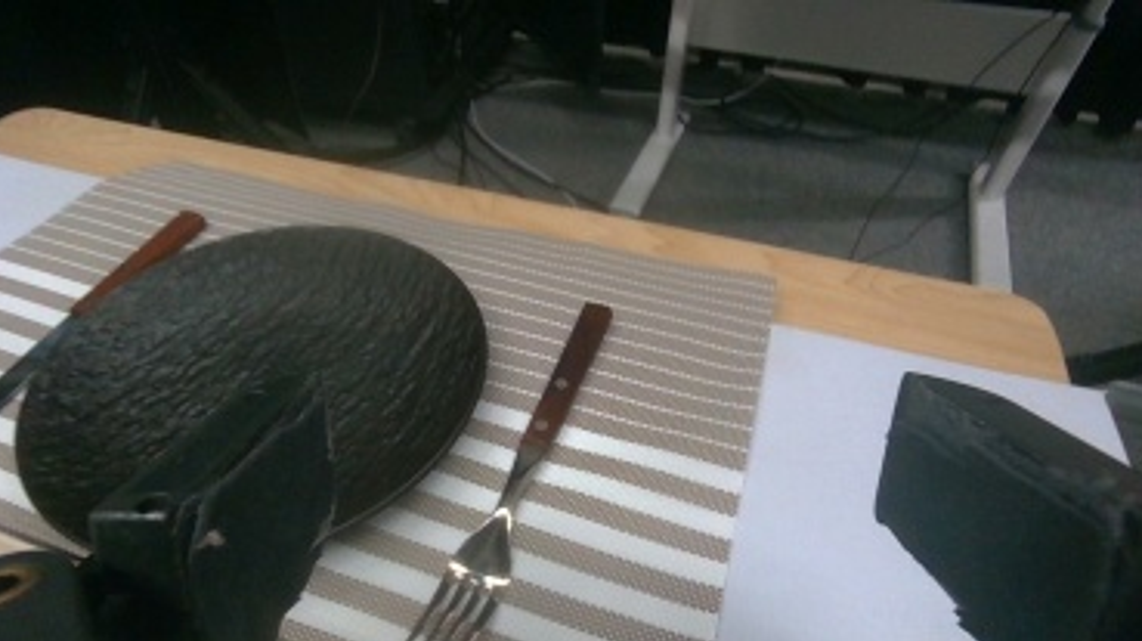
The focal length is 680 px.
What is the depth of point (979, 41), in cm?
131.3
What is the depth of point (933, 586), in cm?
26.0
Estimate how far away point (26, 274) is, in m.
0.39
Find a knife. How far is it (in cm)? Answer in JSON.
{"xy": [184, 224], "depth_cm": 41.0}
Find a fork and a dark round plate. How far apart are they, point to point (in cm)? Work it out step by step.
Fork: at (478, 577), depth ≈ 26.3 cm
Dark round plate: at (289, 301), depth ≈ 35.6 cm
Gap in the image plane ≈ 16.0 cm
Depth gap = 35.6 − 26.3 = 9.3 cm
Distance = √(gap in the image plane² + depth gap²) = √(16.0² + 9.3²) = 18.5 cm
